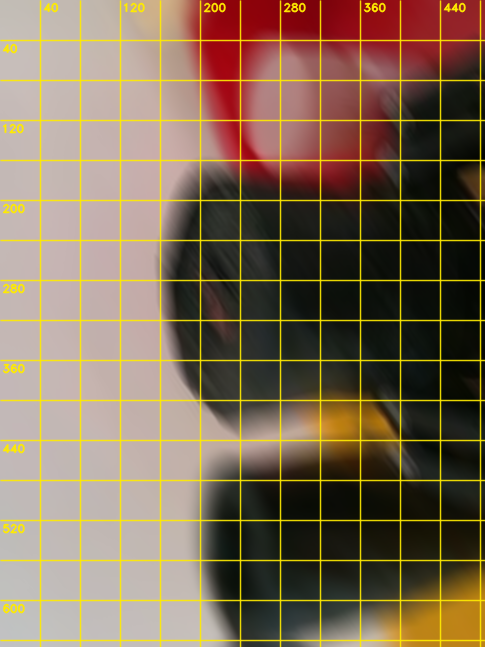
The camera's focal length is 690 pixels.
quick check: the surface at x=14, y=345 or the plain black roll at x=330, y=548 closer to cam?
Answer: plain black roll at x=330, y=548
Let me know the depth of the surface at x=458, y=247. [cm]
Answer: 14.1
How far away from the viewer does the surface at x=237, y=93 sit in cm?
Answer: 35.4
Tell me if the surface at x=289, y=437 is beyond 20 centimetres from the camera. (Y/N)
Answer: Y.
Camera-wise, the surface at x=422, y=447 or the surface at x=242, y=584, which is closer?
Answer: surface at x=422, y=447
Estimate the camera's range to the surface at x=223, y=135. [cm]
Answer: 35.4
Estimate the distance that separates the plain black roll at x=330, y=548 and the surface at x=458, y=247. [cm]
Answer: 7.7
